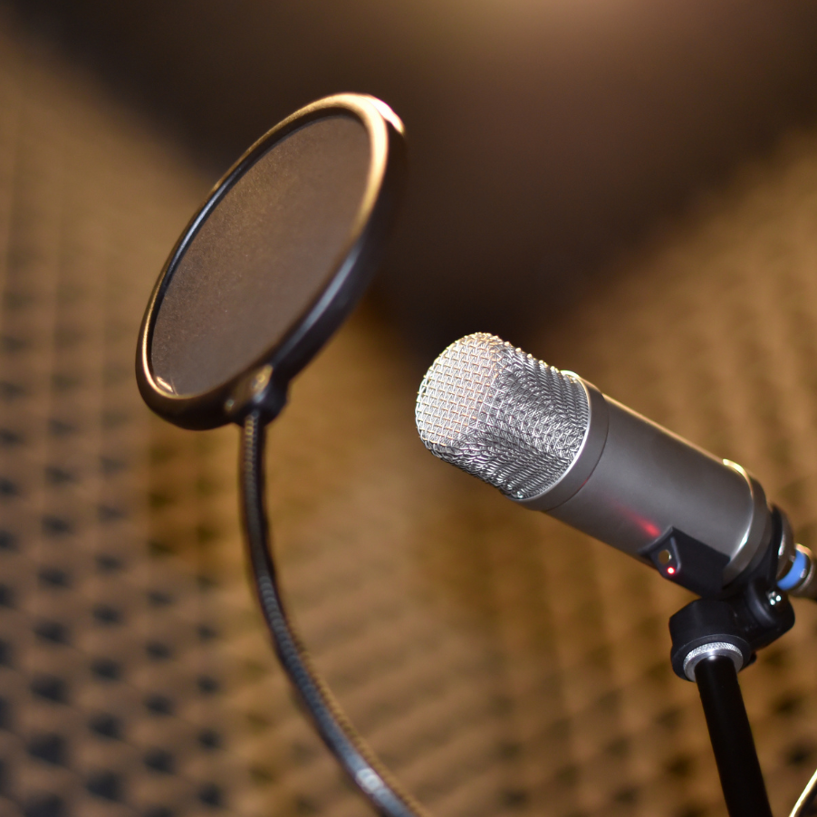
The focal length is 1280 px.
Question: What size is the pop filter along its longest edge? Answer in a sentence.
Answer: Physically, the pop filter is about 141 millimetres in length.

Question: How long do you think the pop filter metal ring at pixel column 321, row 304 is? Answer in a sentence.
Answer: The object referred to as the pop filter metal ring at pixel column 321, row 304 is roughly 130 millimetres long.

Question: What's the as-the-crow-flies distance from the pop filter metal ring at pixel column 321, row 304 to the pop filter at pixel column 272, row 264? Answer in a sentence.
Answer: distance from the pop filter metal ring at pixel column 321, row 304 to the pop filter at pixel column 272, row 264 is roughly 46 millimetres

